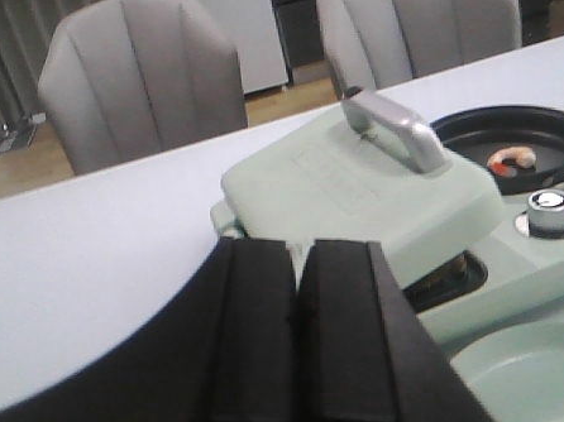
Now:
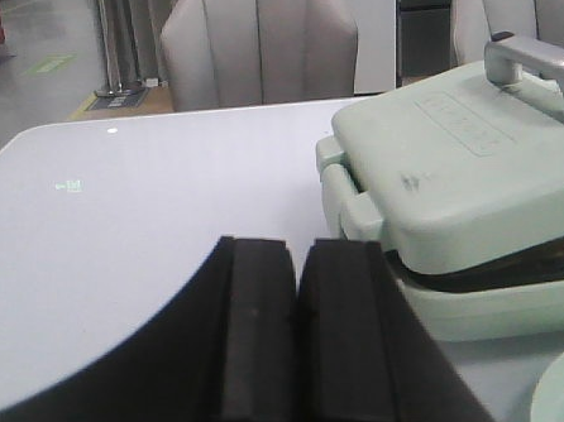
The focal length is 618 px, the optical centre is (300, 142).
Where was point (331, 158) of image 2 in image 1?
[225, 225]
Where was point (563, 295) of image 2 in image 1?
[436, 320]
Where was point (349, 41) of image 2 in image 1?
[230, 61]
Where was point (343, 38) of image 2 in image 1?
[223, 60]
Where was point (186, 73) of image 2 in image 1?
[73, 118]
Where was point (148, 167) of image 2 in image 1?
[53, 250]
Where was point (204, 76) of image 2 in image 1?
[92, 117]
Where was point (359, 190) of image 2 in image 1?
hidden
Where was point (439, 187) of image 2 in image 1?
hidden
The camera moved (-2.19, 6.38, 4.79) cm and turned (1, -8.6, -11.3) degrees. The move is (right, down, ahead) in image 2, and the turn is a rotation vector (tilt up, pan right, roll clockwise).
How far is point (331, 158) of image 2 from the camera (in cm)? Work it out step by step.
Match in image 1: (225, 225)
Lens distortion: small
Without the rotation = (225, 225) rotated by (-1, 8.6, 11.3) degrees = (302, 228)
Shift in y = 228 − 158 = 70 px
Pixels from centre = 228 − 142 = 86 px
Depth = (focal length × move down − pixels from centre × move ahead) ÷ shift = (618 × 6.38 − 86 × 4.79) ÷ 70 = (3942.84 − 411.94) ÷ 70 = 3530.9 ÷ 70 = 50.4 cm
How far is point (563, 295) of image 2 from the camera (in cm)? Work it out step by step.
Match in image 1: (436, 320)
Lens distortion: small
Without the rotation = (436, 320) rotated by (-1, 8.6, 11.3) degrees = (496, 373)
Shift in y = 373 − 295 = 78 px
Pixels from centre = 373 − 142 = 231 px
Depth = (focal length × move down − pixels from centre × move ahead) ÷ shift = (618 × 6.38 − 231 × 4.79) ÷ 78 = (3942.84 − 1106.49) ÷ 78 = 2836.35 ÷ 78 = 36.4 cm
